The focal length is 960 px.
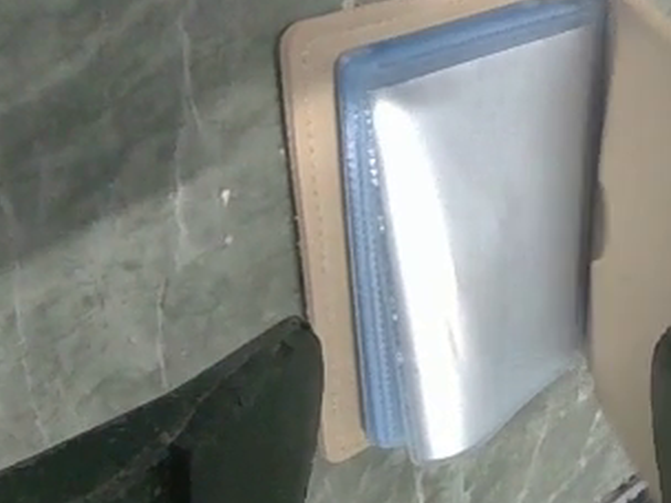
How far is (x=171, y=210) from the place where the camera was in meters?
0.180

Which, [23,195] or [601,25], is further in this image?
[601,25]

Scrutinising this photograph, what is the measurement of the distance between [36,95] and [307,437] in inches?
2.70

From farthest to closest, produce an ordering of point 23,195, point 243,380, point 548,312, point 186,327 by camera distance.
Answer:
point 548,312 → point 186,327 → point 23,195 → point 243,380

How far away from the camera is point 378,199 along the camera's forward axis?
0.659 feet

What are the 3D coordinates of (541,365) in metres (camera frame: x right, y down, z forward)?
(0.054, 0.030, 0.244)

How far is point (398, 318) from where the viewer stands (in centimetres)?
21.4

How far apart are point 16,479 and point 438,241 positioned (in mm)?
126

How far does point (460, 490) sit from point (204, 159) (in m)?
0.133

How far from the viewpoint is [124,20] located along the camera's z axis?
0.161 m

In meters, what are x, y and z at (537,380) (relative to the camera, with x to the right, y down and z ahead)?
(0.054, 0.034, 0.248)

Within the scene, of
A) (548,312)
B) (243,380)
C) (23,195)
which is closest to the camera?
(243,380)

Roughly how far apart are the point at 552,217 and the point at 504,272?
0.058 ft

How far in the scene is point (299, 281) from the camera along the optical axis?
0.667 feet

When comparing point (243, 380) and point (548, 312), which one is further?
point (548, 312)

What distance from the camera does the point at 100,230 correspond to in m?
0.175

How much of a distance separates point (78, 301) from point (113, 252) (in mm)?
10

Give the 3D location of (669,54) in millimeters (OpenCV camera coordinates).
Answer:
(68, -40, 184)

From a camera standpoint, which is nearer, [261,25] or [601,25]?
[261,25]

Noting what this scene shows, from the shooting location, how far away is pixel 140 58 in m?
0.165

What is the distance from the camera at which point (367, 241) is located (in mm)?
207

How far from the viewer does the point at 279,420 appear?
12.8 cm
